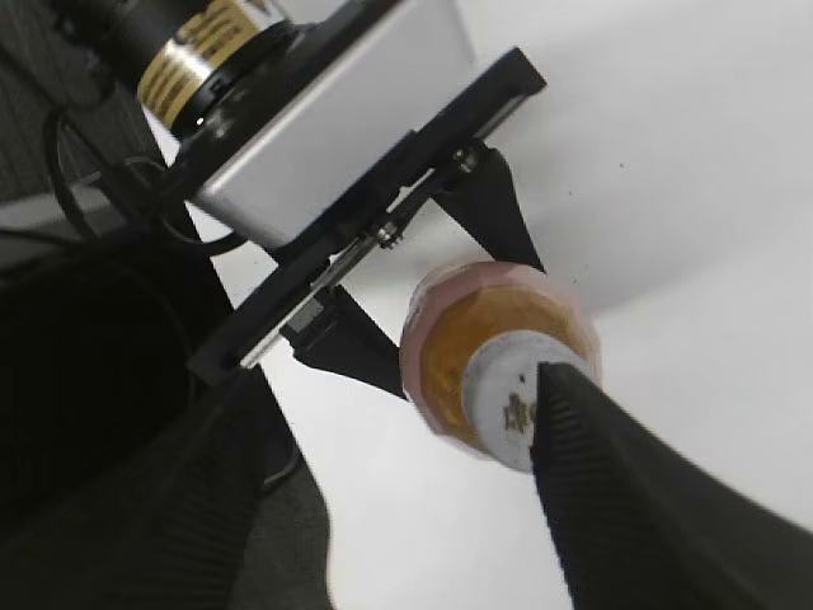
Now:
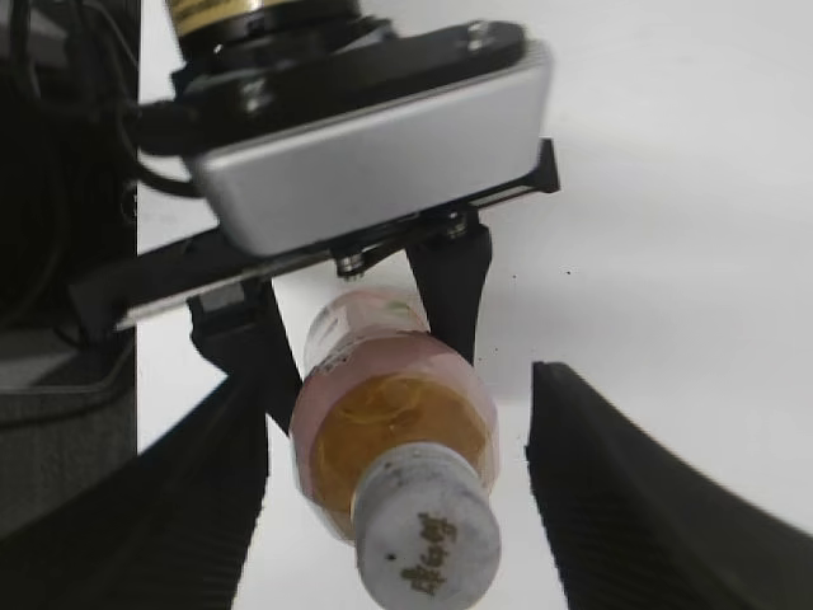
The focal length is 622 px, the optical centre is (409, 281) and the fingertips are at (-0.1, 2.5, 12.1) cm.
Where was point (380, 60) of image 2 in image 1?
[302, 48]
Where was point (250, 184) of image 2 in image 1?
[246, 192]
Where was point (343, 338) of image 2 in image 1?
[419, 299]
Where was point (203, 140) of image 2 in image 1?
[196, 178]
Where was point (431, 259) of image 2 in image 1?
[460, 199]
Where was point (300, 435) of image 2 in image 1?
[411, 388]
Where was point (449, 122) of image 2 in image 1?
[378, 63]
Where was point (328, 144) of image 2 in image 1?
[289, 129]
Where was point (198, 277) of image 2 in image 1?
[279, 306]
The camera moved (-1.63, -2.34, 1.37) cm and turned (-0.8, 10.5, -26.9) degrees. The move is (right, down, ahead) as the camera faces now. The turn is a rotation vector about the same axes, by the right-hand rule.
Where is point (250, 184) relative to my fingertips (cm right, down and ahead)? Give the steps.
In image 1: (246, 192)
Lens distortion: small
With the camera's turn undone = (246, 192) rotated by (0.8, -10.5, 26.9) degrees = (186, 82)
Shift in y = 82 - 184 = -102 px
Pixels from centre = 82 - 281 = -199 px
Depth = (focal length × move down - pixels from centre × move ahead) / shift = (622 × (-2.34) - (-199) × 1.37) / (-102) = (-1455.48 - (-272.63)) / (-102) = -1182.85 / (-102) = 11.6 cm
Right of the camera = (x - centre x) × depth / focal length = (250 - 409) × 11.6 / 622 = -3.0 cm
Down from the camera = (y - centre y) × depth / focal length = (184 - 281) × 11.6 / 622 = -1.8 cm
Offset = (right, down, depth) - fingertips = (-3.0, -1.8, 11.6) - (-0.1, 2.5, 12.1) = (-2.9, -4.3, -0.5) cm
Would closing now pinch that exact spot? no
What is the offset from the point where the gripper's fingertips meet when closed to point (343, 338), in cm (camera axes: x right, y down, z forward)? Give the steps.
In image 1: (419, 299)
Lens distortion: small
With the camera's turn undone = (419, 299) rotated by (0.8, -10.5, 26.9) degrees = (301, 267)
Shift in y = 267 - 338 = -71 px
Pixels from centre = 267 - 281 = -14 px
Depth = (focal length × move down - pixels from centre × move ahead) / shift = (622 × (-2.34) - (-14) × 1.37) / (-71) = (-1455.48 - (-19.18)) / (-71) = -1436.3 / (-71) = 20.2 cm
Right of the camera = (x - centre x) × depth / focal length = (343 - 409) × 20.2 / 622 = -2.1 cm
Down from the camera = (y - centre y) × depth / focal length = (338 - 281) × 20.2 / 622 = 1.9 cm
Offset = (right, down, depth) - fingertips = (-2.1, 1.9, 20.2) - (-0.1, 2.5, 12.1) = (-2.0, -0.6, 8.1) cm
Would closing now pinch that exact spot? no
